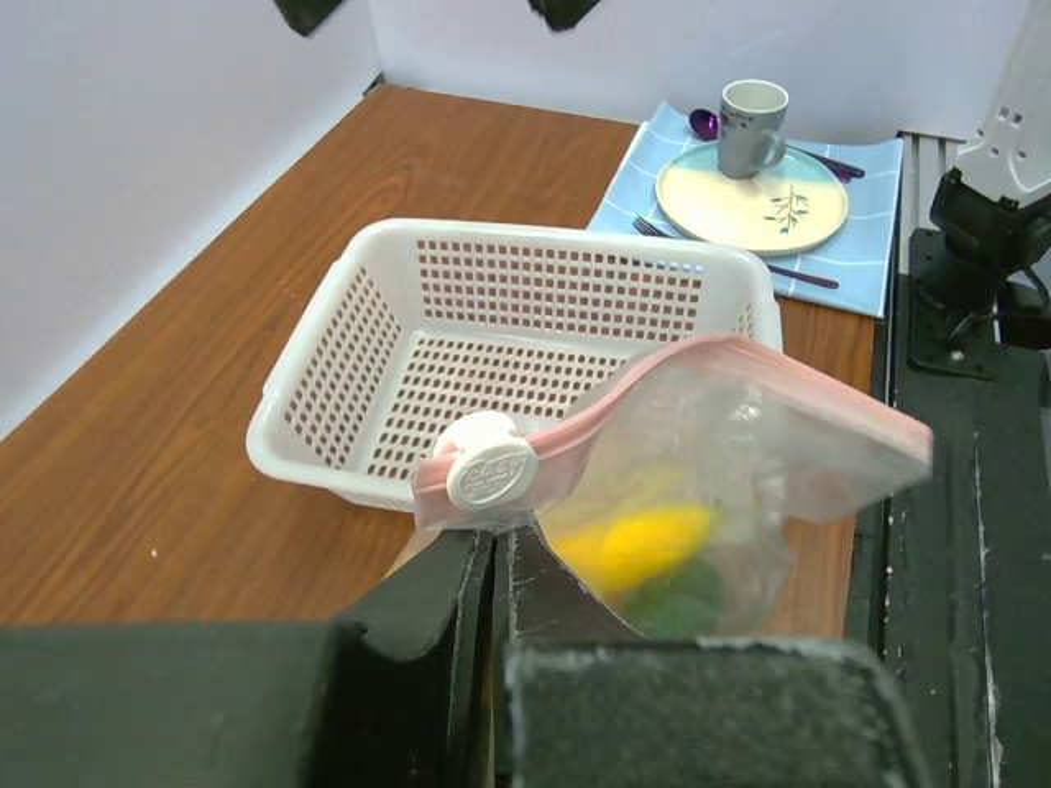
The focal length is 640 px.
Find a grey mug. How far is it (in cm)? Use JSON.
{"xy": [752, 125], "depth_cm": 67.5}
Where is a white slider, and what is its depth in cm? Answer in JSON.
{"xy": [490, 470], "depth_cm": 10.8}
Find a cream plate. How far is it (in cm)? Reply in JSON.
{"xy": [752, 194], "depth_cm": 72.0}
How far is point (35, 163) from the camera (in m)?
0.55
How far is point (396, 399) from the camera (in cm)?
56.5
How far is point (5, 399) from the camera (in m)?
0.57
